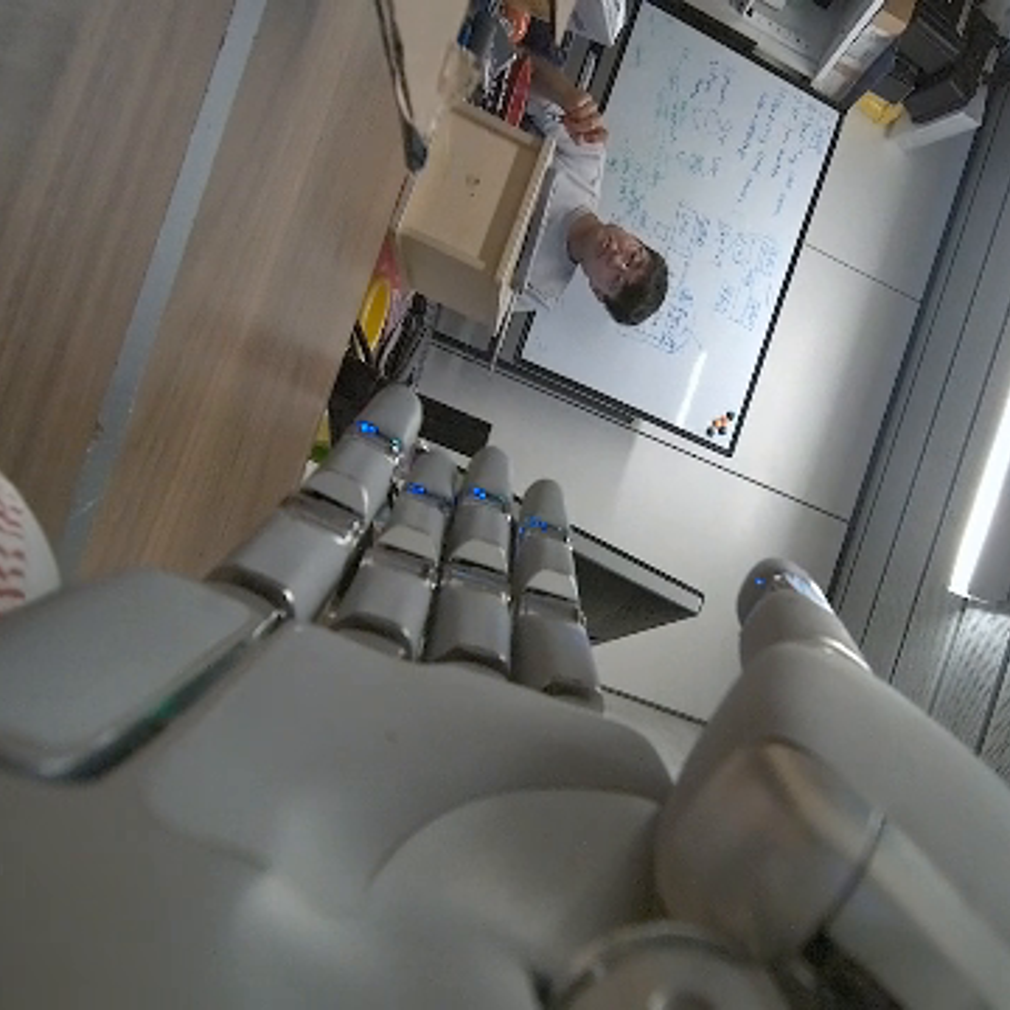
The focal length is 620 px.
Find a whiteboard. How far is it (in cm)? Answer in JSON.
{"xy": [725, 130], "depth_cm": 205.7}
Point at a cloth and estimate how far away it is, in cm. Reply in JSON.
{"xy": [587, 166], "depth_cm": 160.4}
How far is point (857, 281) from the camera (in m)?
2.37
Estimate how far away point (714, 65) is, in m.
2.04
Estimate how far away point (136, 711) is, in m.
0.06
